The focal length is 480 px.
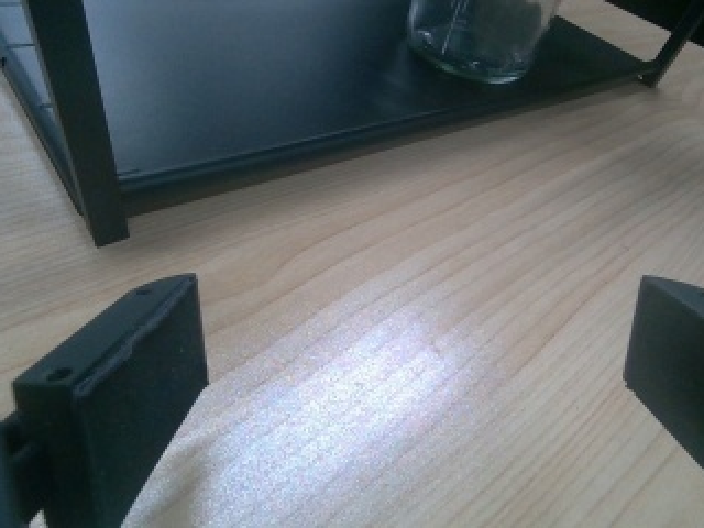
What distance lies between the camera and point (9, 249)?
147 mm

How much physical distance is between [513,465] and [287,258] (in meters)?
0.094

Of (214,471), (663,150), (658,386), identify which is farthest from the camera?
(663,150)

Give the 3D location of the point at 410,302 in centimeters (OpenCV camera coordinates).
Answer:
(2.0, 1.3, 16.0)

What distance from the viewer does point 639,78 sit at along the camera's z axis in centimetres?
34.5

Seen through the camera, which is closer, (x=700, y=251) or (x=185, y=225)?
(x=185, y=225)

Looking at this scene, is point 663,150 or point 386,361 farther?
point 663,150

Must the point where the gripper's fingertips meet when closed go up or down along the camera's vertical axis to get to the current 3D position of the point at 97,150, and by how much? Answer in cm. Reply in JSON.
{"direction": "up", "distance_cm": 3.8}

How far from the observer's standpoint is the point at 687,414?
8.0 cm

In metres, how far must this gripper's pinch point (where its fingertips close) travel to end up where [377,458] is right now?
0.045

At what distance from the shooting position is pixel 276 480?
0.379 ft

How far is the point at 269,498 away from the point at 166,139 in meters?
0.133

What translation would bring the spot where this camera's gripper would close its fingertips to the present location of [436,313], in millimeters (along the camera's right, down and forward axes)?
(13, 9, 46)

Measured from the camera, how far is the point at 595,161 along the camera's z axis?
0.249 m

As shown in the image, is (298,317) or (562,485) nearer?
(562,485)

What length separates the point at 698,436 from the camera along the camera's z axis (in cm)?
7.8

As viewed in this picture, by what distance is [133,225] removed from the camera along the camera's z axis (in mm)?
163

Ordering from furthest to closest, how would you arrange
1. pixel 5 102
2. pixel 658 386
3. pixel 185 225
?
pixel 5 102
pixel 185 225
pixel 658 386

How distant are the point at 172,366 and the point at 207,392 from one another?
0.049m

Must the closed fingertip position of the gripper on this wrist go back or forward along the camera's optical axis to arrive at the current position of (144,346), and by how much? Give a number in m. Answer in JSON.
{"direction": "back", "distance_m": 0.041}

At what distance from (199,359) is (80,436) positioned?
0.116ft

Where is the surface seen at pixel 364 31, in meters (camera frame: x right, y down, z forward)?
(0.007, -0.138, 0.283)

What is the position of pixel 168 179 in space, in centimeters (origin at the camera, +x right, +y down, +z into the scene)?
(-6.2, -2.9, 16.5)

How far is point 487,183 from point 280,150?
94mm

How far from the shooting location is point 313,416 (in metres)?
0.128

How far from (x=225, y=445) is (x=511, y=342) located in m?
0.094

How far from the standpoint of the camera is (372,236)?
17.9 centimetres
